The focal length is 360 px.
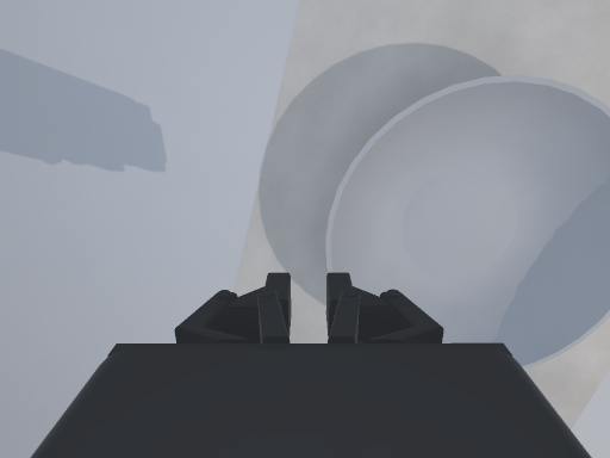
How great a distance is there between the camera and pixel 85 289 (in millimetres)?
275

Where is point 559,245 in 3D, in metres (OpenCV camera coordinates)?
(0.164, 0.010, 0.234)

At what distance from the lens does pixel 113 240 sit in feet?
0.860

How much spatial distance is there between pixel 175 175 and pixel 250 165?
5.2 cm

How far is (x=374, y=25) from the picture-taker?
0.213m

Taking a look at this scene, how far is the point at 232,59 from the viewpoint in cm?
22.2

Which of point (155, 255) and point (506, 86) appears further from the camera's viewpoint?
point (155, 255)

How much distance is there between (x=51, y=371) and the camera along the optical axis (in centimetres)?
30.1

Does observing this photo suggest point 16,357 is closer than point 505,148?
No

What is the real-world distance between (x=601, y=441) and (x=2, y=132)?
1.664ft

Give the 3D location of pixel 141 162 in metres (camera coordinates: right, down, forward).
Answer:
(-0.110, -0.044, 0.244)

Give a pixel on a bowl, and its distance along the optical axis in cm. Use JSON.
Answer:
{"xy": [486, 214], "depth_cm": 24.0}

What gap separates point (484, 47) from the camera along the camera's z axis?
214 millimetres

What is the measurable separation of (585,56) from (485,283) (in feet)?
0.491

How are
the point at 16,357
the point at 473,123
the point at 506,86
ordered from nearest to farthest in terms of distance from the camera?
the point at 506,86 → the point at 473,123 → the point at 16,357

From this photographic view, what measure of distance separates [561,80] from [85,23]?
0.946 ft

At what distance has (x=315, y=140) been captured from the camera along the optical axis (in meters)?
0.234

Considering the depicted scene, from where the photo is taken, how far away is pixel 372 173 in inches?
8.51
